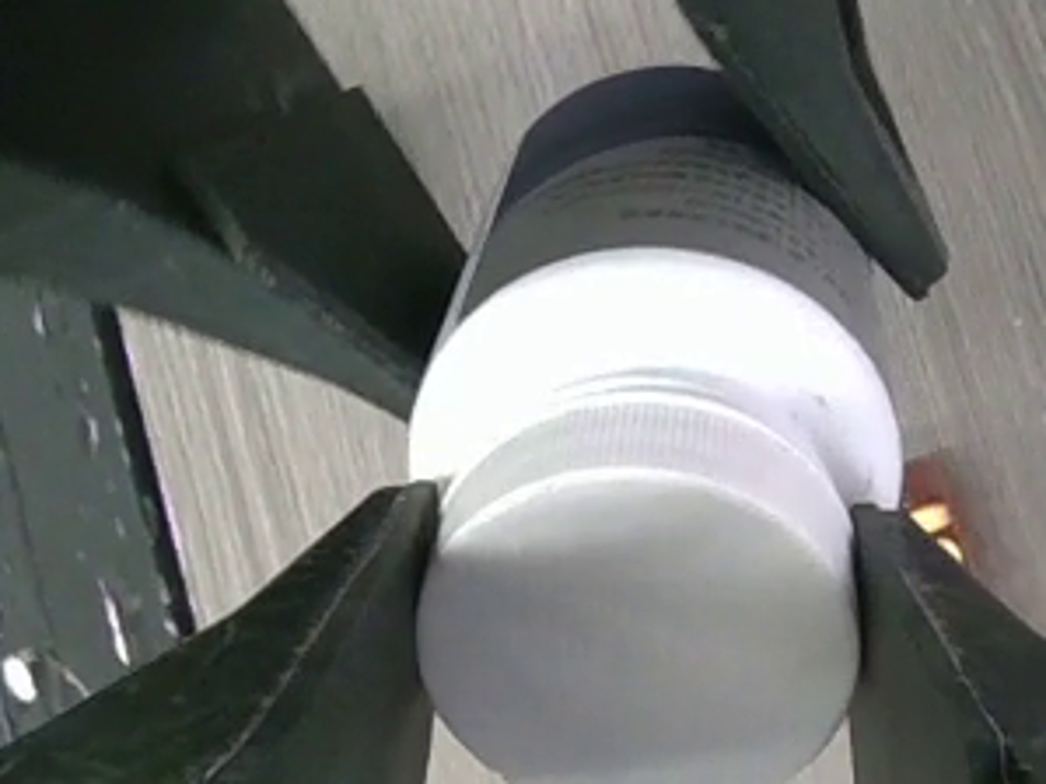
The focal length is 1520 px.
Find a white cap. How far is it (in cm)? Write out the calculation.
Pixel: (641, 649)
Endpoints: (421, 602), (851, 602)
Size in the image = 851 - 421 = 430 px
Actual size ≈ 3.7 cm
Distance = focal length * actual size / size in the image = 1520 * 3.7 / 430 = 13.1 cm
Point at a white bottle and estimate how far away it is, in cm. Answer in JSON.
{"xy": [652, 414], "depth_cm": 12.9}
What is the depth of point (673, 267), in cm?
14.4
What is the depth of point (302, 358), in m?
0.173
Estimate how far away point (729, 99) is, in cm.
18.3
